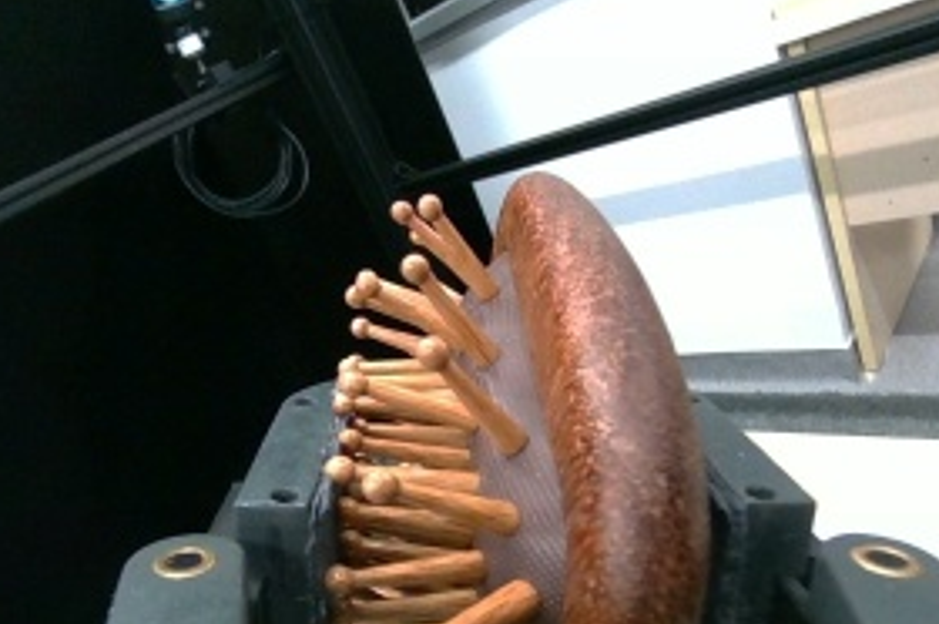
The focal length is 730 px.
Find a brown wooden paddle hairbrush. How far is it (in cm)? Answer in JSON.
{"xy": [518, 582], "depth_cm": 8.1}
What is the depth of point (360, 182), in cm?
152.6
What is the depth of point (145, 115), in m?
1.32
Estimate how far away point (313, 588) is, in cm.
7.9
